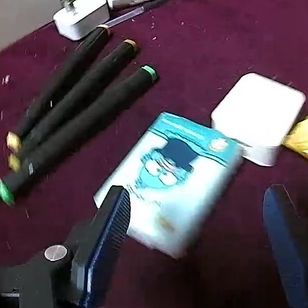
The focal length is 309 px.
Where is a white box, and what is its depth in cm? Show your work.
Position in the image: (258, 117)
Edge pixels: (223, 98), (288, 133)
Apparent span = √((288 - 223)² + (133 - 98)²) = 74 px
True span ≈ 4.7 cm
Distance from the camera = focal length × true span / apparent span = 309 × 4.7 / 74 = 19.6 cm
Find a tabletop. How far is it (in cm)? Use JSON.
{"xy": [268, 26], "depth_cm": 27.5}
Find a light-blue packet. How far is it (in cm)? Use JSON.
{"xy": [178, 177], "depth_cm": 16.9}
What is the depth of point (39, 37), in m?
0.30
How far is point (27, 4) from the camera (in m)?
0.28
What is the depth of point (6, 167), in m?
0.20
